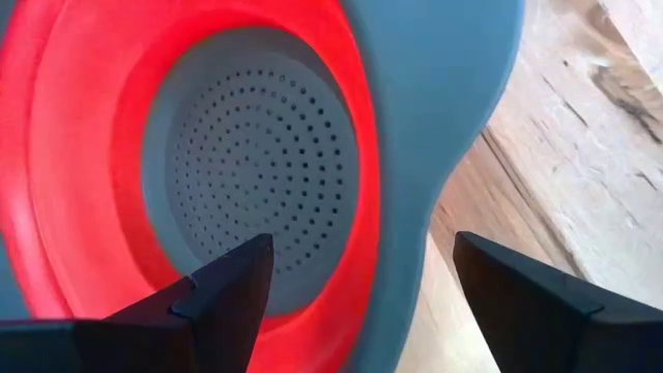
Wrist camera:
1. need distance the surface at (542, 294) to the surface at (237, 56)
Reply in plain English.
Best guess: 15.5 cm.
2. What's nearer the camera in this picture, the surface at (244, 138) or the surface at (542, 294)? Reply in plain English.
The surface at (542, 294) sits closer.
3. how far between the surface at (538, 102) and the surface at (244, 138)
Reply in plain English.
13.1 cm
